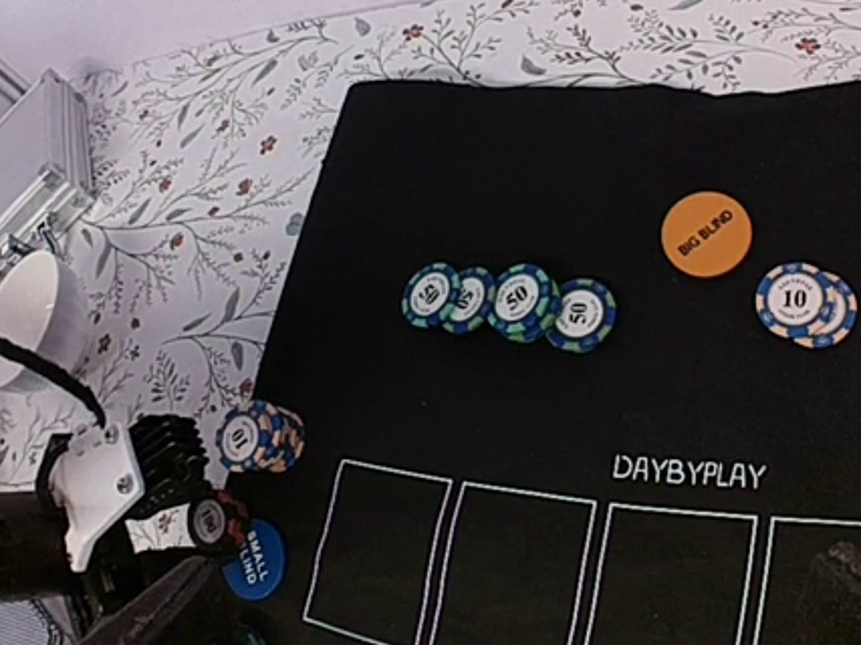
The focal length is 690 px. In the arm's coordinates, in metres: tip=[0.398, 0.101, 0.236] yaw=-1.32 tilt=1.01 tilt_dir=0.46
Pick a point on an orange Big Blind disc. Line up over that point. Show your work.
Orange Big Blind disc: pixel (704, 226)
Going straight down, the gripper lands at: (681, 602)
Error right in the picture ≈ 0.035 m
Error up in the picture ≈ 0.186 m
Picture right, in the arm's axes = (cos(yaw), sin(yaw)) = (cos(-1.32), sin(-1.32)) = (0.248, -0.969)
Picture up, in the arm's axes = (-sin(yaw), cos(yaw)) = (0.969, 0.248)
Move = error right × picture right + error up × picture up = 0.035 × (0.248, -0.969) + 0.186 × (0.969, 0.248) = (0.189, 0.012) m
Goal = tip + move = (0.398, 0.101) + (0.189, 0.012) = (0.587, 0.113) m
Length of the move = √(0.189² + 0.012²) = 0.189 m
Already lined up (within 0.02 m)? 0.189 ≥ 0.02, so no
